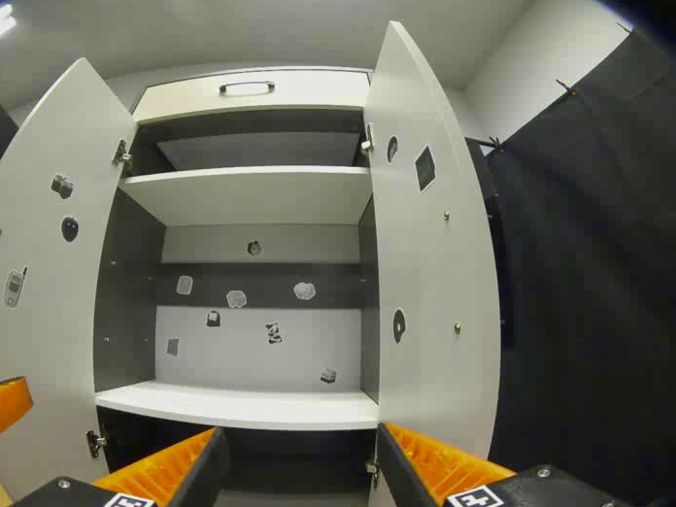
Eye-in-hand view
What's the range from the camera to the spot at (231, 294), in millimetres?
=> It's roughly 700 mm from the lens.
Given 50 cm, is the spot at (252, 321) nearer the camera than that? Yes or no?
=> No
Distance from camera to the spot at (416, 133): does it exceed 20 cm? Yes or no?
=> Yes
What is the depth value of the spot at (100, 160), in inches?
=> About 16 in from the camera.
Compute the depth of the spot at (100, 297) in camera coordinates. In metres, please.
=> Looks like 0.42 m.
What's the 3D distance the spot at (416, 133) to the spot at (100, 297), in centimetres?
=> The distance is about 56 cm.
